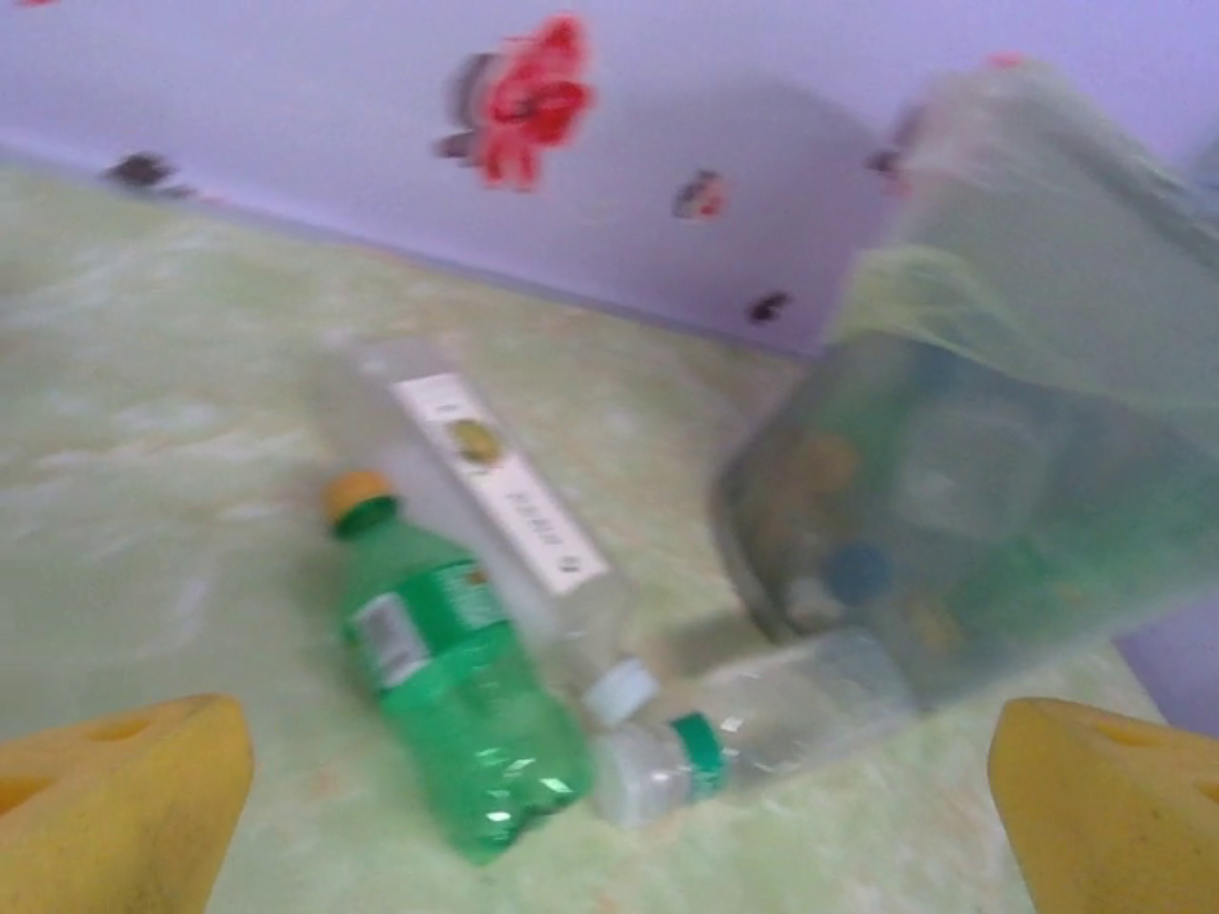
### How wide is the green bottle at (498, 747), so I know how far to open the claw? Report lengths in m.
Just about 0.05 metres.

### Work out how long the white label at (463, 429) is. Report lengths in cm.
About 12 centimetres, I think.

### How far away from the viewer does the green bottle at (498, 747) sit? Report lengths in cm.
Depth: 26 centimetres.

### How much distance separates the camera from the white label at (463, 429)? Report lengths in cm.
I'd estimate 34 centimetres.

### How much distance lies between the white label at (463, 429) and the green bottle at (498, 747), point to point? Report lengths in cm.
Roughly 14 centimetres in a straight line.

